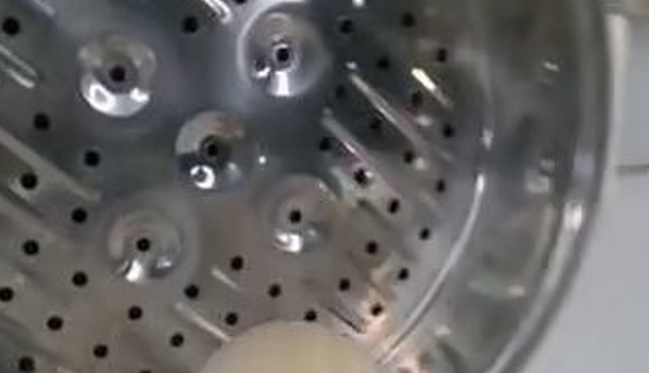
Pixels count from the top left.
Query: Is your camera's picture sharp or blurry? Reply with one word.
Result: Blurry
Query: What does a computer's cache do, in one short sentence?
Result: It keeps frequently used data close at hand so it can be fetched faster.
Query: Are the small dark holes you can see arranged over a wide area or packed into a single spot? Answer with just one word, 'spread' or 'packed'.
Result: Spread
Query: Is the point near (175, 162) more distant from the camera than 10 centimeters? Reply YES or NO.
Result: YES.
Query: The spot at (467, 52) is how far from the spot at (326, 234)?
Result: 10.9 centimeters.
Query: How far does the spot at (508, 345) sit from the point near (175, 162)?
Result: 16.6 centimeters.
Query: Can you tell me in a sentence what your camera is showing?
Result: I see a close view of a shiny, rounded, greyish surface dotted with small dark holes and several round dimples, with a pale rounded object at the bottom edge.
